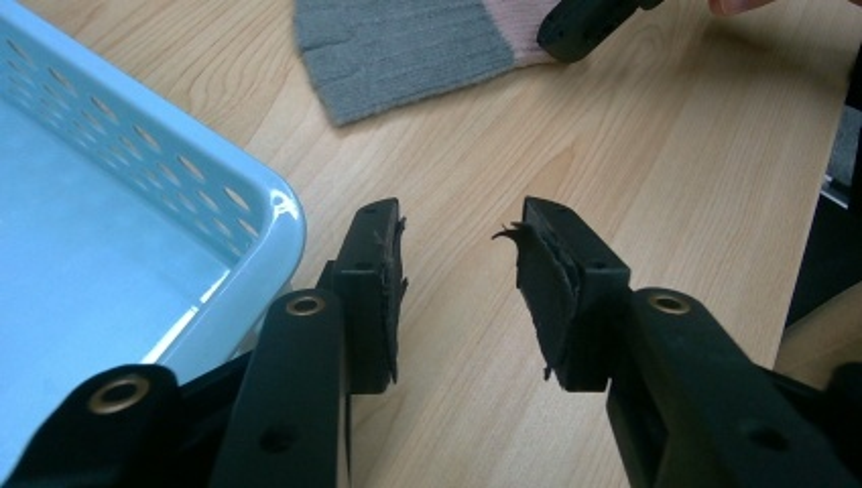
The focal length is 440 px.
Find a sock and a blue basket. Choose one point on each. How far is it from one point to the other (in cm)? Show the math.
Sock: pixel (393, 51), depth: about 22.6 cm
Blue basket: pixel (153, 222), depth: about 17.4 cm
Gap in the image plane: about 12.8 cm
Depth gap = 22.6 - 17.4 = 5.2 cm
Total distance = sqrt(gap in the image plane^2 + depth gap^2) = sqrt(12.8^2 + 5.2^2) = 13.8 cm
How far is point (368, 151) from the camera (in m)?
0.204
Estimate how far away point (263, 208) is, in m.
0.097
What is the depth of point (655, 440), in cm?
6.6
